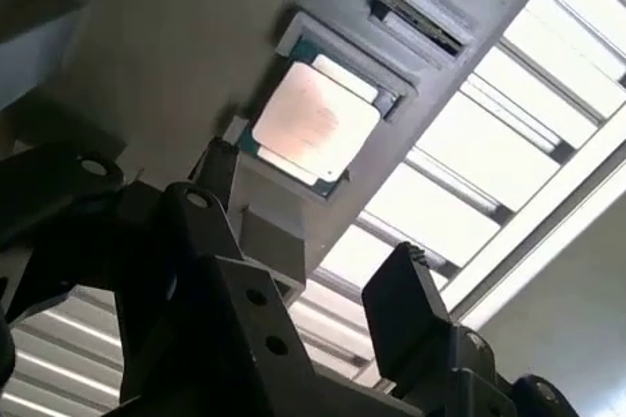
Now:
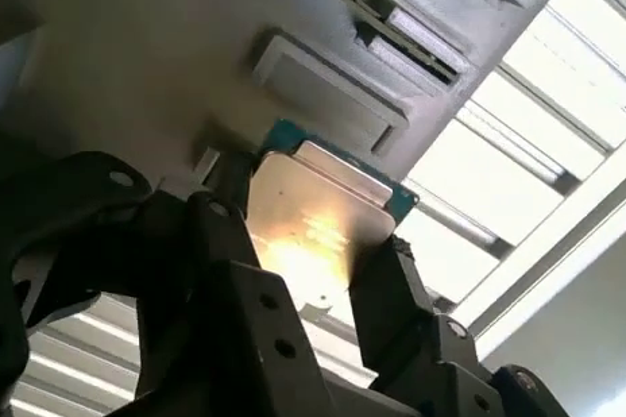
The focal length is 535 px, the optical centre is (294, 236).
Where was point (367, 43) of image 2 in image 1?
[381, 19]
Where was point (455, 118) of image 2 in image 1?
[459, 90]
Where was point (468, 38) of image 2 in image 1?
[472, 15]
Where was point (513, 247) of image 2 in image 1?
[514, 213]
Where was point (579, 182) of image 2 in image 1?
[574, 151]
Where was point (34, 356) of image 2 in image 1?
[66, 320]
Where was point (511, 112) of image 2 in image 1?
[511, 85]
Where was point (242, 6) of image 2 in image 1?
out of view
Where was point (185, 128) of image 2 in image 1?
[213, 100]
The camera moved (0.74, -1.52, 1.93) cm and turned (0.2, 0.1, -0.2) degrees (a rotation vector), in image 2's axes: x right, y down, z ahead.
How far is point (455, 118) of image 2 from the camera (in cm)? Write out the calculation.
In image 1: (459, 90)
Lens distortion: small
With the camera's turn undone = (459, 90) rotated by (-0.2, -0.1, 0.2) degrees = (458, 93)
Shift in y = 93 - 118 = -25 px
Pixels from centre = 93 - 236 = -143 px
Depth = (focal length * move down - pixels from centre * move ahead) / shift = (535 * (-1.52) - (-143) * 1.93) / (-25) = (-813.2 - (-275.99)) / (-25) = -537.21 / (-25) = 21.5 cm
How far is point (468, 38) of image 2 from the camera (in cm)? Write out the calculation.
In image 1: (472, 15)
Lens distortion: small
With the camera's turn undone = (472, 15) rotated by (-0.2, -0.1, 0.2) degrees = (471, 18)
Shift in y = 18 - 38 = -20 px
Pixels from centre = 18 - 236 = -218 px
Depth = (focal length * move down - pixels from centre * move ahead) / shift = (535 * (-1.52) - (-218) * 1.93) / (-20) = (-813.2 - (-420.74)) / (-20) = -392.46 / (-20) = 19.6 cm
